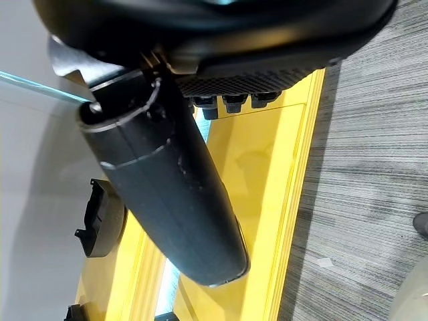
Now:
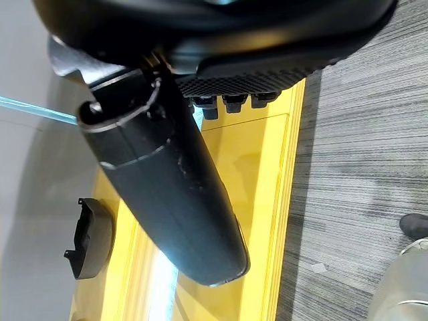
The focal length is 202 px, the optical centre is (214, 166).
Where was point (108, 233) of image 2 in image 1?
[120, 213]
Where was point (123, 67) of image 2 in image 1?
on the gripper
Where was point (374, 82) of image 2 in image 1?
[396, 75]
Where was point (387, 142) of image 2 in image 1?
[406, 138]
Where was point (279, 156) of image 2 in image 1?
[293, 148]
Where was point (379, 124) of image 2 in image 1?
[398, 119]
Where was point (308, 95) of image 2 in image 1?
[326, 86]
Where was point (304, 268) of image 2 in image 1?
[310, 262]
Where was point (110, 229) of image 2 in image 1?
[123, 209]
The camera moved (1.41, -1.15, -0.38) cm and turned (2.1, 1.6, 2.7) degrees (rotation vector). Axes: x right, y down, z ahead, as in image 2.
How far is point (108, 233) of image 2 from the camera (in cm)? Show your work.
In image 1: (120, 213)
Lens distortion: small
Without the rotation = (120, 213) rotated by (-2.1, -1.6, -2.7) degrees = (115, 226)
Disparity in x = 115 - 108 = 7 px, too small to triangulate
Estimated depth ≈ 39.2 cm
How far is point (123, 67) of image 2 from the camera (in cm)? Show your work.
In image 1: it moves with the camera, so can't triangulate
Estimated depth ≈ 5.0 cm
